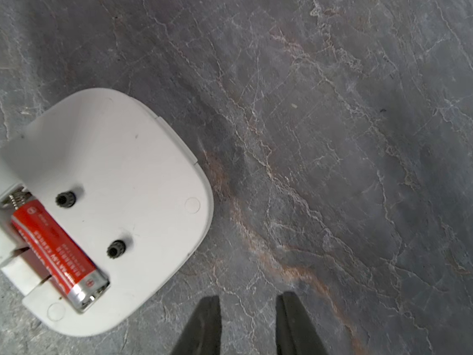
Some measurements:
How long is the battery near [81, 281], measured along its longest visible side? Report lengths in inches. No need to be exact. Say it as you would aloud.
Answer: Two inches.
Find the depth of the battery near [81, 281]. Report lengths in inches. No need to be exact. Say it as you would aloud.
Answer: Five inches.
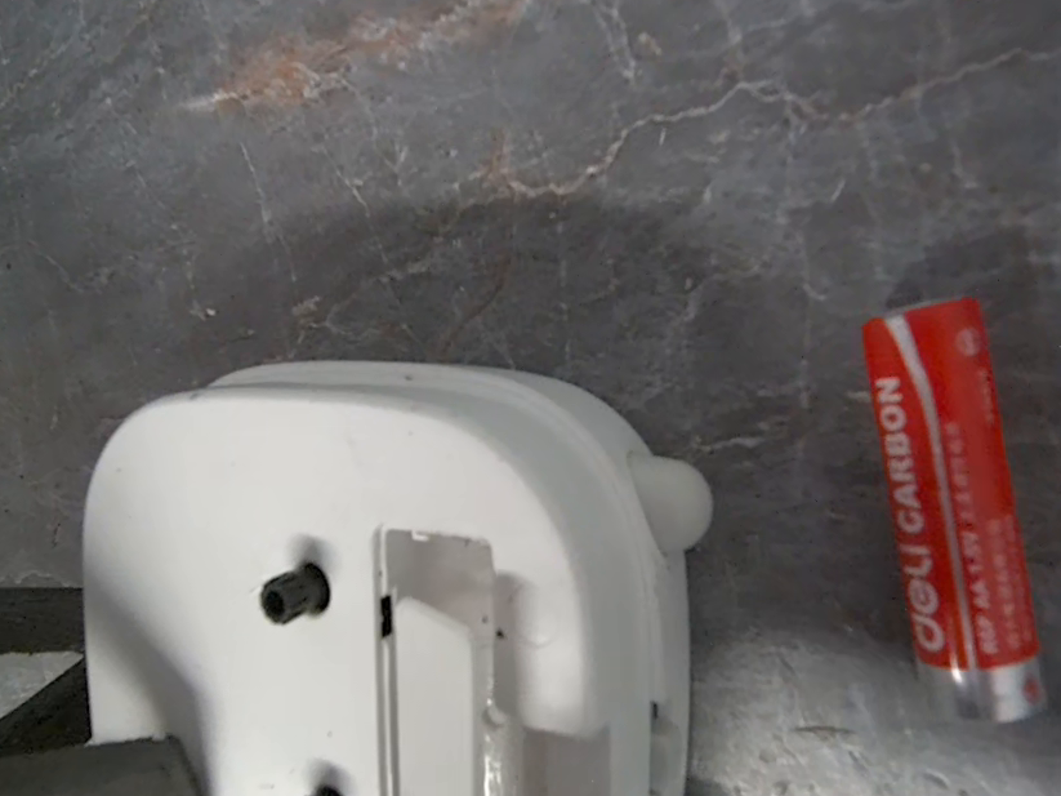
How long is the red battery near [935, 398], measured along its longest visible side? Report lengths in inches. No need to be exact. Say it as you would aloud.
Answer: Two inches.
Find the depth of the red battery near [935, 398]. Report lengths in inches. No need to be exact. Say it as you would aloud.
Answer: Four inches.
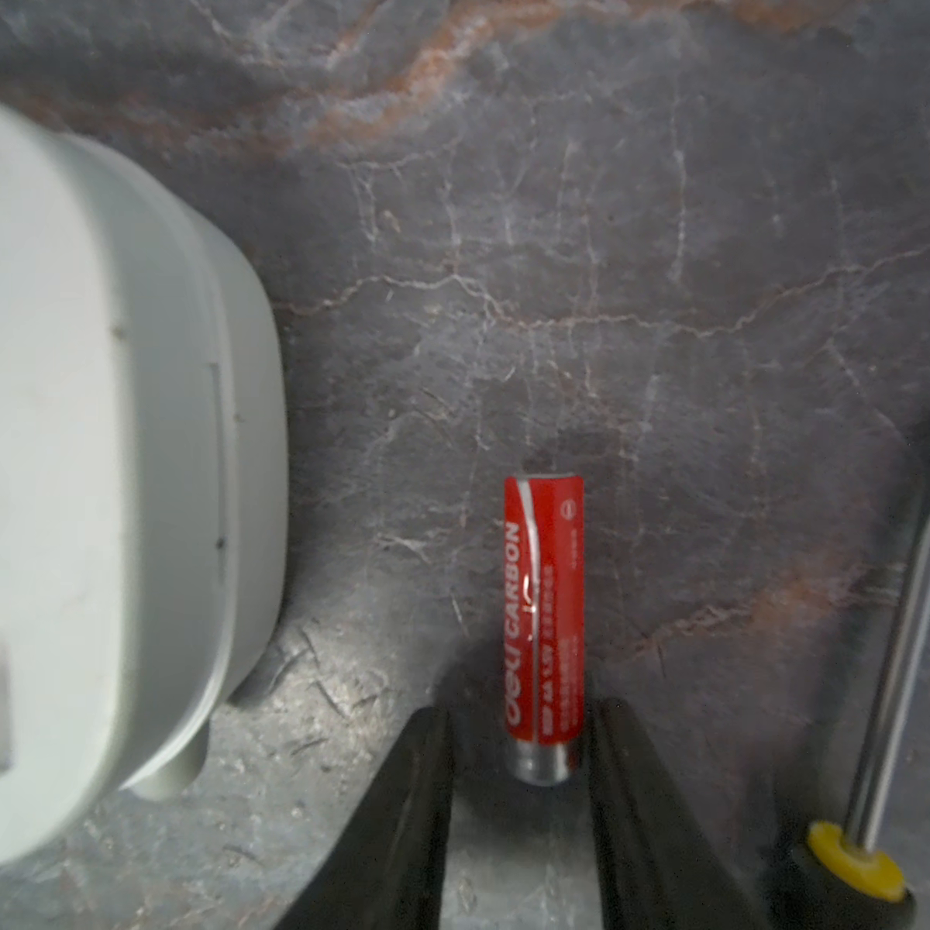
Find the depth of the screwdriver near [849, 893]. Report lengths in inches. No need to be exact. Say it as you would aloud.
Answer: Three inches.
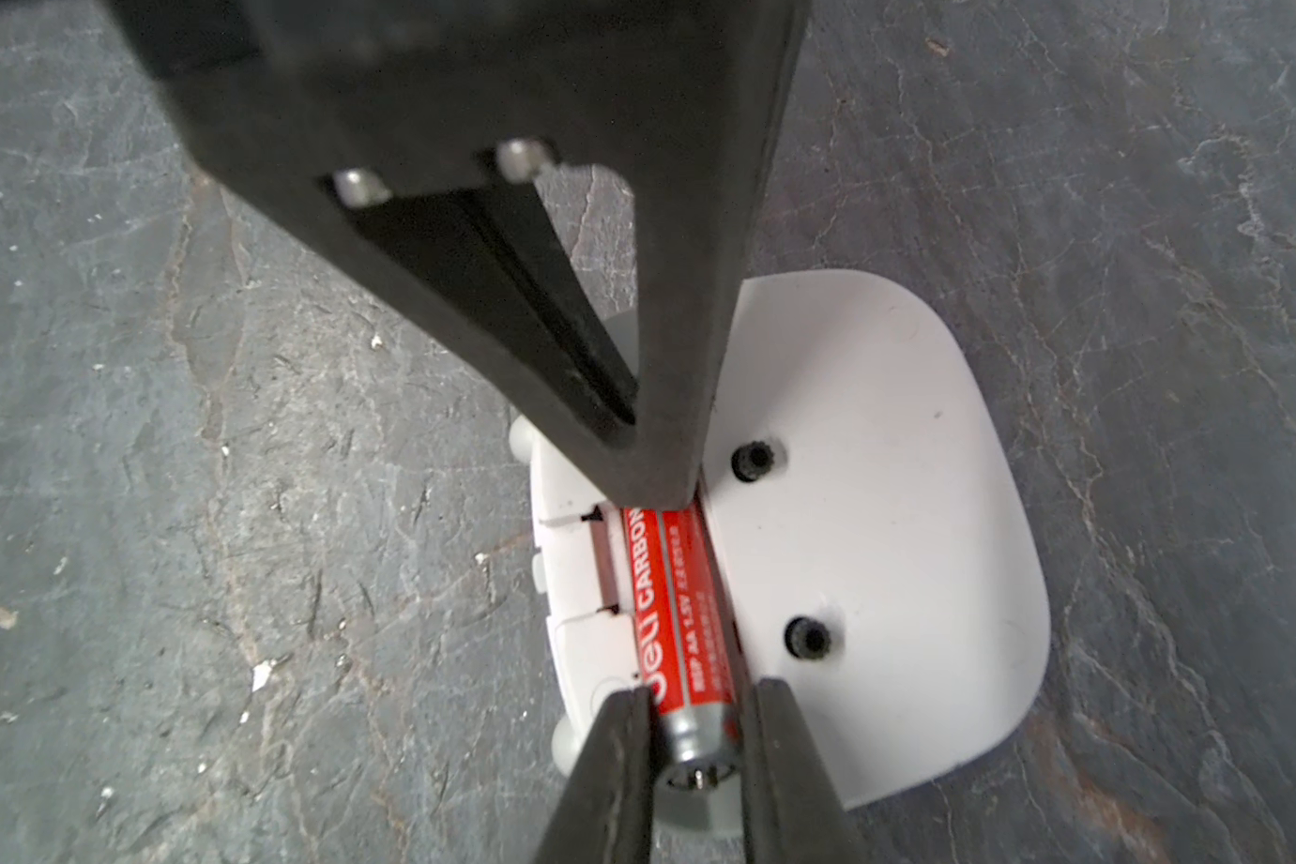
Find the depth of the battery near [681, 644]. Report lengths in inches. No need to be exact. Say it as you would aloud.
Answer: Four inches.
